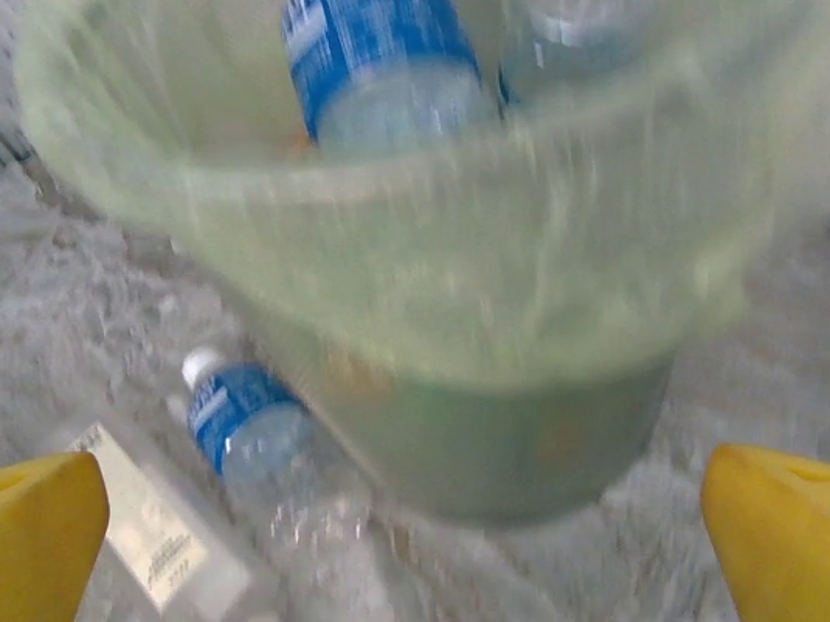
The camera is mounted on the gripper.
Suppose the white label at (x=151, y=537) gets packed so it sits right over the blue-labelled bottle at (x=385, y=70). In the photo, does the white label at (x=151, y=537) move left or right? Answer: right
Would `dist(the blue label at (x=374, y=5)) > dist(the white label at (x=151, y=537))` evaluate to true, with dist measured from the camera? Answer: no
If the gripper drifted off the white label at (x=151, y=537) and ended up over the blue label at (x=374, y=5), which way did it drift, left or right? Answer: right
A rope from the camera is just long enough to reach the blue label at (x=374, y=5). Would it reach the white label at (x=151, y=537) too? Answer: no
